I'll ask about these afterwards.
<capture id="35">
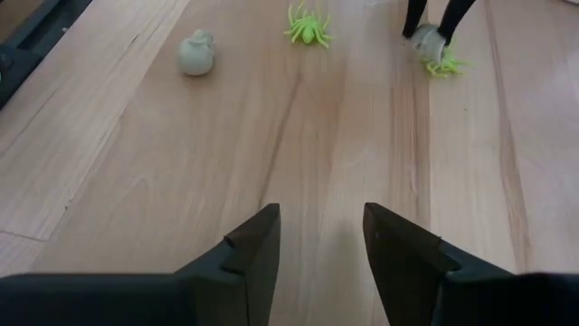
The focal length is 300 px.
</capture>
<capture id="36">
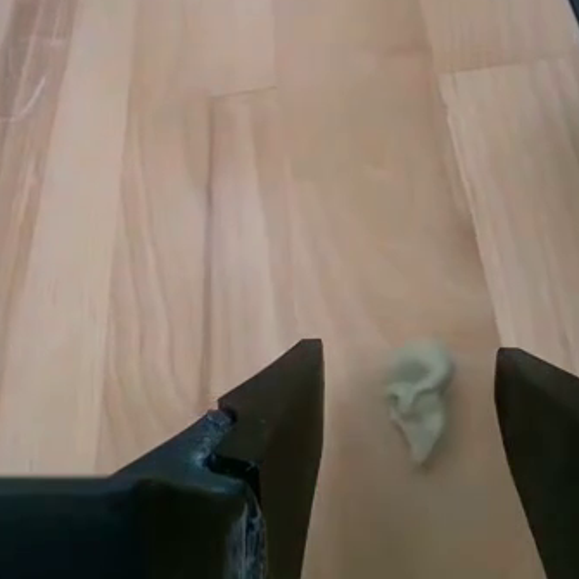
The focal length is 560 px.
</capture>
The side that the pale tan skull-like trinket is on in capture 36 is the right.
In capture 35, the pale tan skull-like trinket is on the left.
